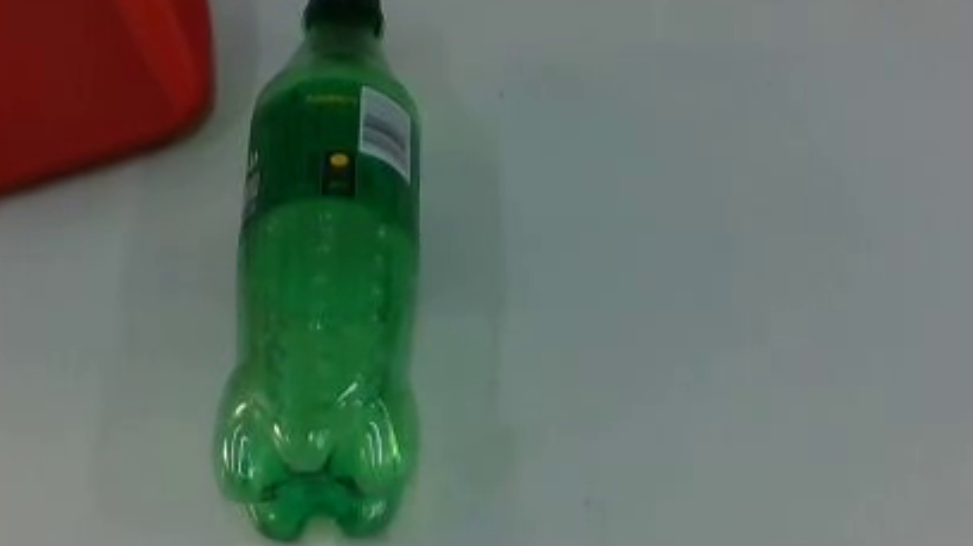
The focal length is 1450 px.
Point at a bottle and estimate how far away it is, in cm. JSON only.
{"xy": [318, 406], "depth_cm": 42.6}
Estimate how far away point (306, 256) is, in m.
0.457
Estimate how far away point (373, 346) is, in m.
0.444
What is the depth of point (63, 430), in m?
0.485
